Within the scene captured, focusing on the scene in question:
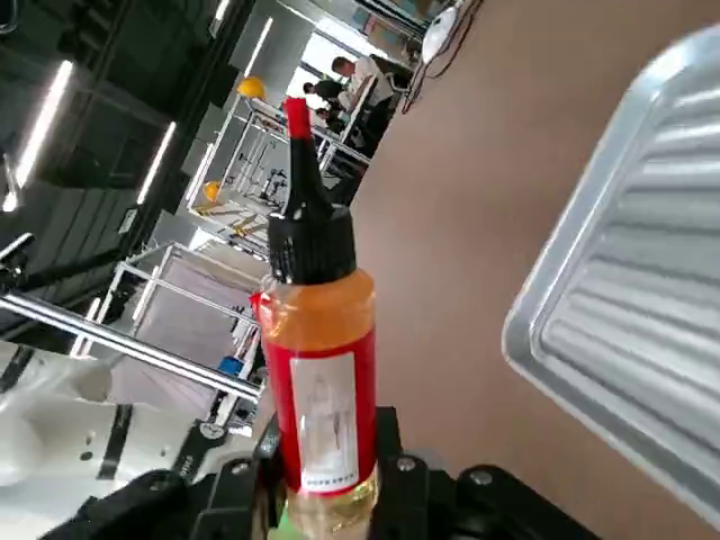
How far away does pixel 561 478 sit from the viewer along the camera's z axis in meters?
0.20

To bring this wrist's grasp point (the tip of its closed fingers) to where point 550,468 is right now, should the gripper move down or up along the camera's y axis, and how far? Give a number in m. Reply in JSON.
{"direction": "down", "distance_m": 0.038}

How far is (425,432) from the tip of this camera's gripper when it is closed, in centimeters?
19.0

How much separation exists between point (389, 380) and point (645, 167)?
288mm

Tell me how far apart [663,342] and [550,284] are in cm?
8.2

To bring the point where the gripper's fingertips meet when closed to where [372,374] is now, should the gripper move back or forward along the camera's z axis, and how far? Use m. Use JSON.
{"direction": "back", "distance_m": 0.036}

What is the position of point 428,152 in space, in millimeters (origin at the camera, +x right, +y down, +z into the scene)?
(105, -190, 691)

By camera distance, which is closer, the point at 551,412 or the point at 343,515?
the point at 343,515

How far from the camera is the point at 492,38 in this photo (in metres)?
0.64

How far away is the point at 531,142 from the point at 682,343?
24.9 centimetres

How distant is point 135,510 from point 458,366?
260mm

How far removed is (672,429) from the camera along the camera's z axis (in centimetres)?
15.7

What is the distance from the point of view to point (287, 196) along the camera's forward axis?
10.4 cm

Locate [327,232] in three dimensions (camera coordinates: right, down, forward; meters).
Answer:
(-0.008, -0.009, 0.102)

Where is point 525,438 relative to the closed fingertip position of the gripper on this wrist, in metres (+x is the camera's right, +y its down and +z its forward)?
(0.095, 0.033, 0.072)

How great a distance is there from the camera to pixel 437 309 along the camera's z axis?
400 millimetres

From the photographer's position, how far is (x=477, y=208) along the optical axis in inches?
16.40

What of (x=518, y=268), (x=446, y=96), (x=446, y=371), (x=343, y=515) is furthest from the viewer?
(x=446, y=96)

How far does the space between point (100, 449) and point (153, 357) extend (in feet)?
2.25

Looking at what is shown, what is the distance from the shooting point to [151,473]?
0.349 feet

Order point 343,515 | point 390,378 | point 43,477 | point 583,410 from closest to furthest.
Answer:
point 343,515 < point 583,410 < point 390,378 < point 43,477

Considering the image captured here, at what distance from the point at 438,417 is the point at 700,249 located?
0.20 m

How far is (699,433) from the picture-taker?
149 mm

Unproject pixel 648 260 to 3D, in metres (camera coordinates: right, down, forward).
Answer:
(0.133, -0.005, 0.201)

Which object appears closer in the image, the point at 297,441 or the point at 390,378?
the point at 297,441

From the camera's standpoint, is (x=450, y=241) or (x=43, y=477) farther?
(x=43, y=477)

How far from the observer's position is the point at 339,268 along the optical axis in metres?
0.11
